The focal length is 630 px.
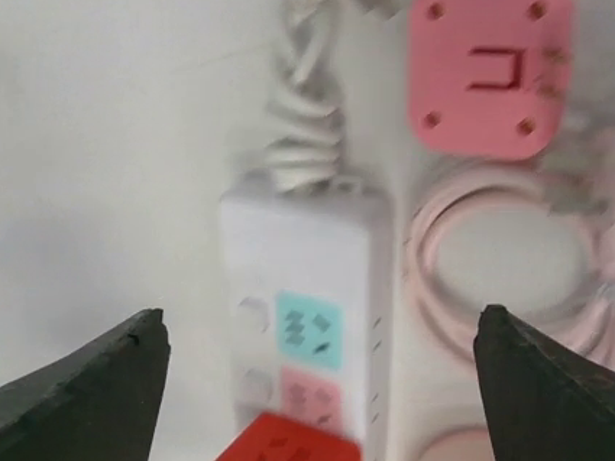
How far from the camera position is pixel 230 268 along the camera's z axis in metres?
0.297

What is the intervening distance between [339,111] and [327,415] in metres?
0.143

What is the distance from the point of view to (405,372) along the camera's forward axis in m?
0.301

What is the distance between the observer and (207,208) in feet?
1.084

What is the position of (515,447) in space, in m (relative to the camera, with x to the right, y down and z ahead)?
(0.040, 0.041, 0.116)

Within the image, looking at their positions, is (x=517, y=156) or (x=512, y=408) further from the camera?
(x=517, y=156)

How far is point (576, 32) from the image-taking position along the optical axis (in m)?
0.214

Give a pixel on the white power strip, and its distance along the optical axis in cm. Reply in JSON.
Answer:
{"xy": [306, 256], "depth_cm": 27.1}

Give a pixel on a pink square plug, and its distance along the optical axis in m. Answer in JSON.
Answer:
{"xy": [491, 64], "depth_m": 0.216}

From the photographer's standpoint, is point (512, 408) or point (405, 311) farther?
point (405, 311)

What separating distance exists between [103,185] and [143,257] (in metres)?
0.048

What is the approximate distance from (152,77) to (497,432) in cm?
25.4

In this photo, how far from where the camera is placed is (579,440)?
88 mm

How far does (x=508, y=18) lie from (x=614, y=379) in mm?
147

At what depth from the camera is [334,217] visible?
0.262 meters

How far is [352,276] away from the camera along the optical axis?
26.3cm

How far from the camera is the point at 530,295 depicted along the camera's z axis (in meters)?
0.255

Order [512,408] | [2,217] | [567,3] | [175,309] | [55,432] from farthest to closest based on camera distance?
[2,217] > [175,309] > [567,3] > [512,408] > [55,432]

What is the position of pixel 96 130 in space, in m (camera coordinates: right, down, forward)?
(-0.117, -0.056, 0.352)
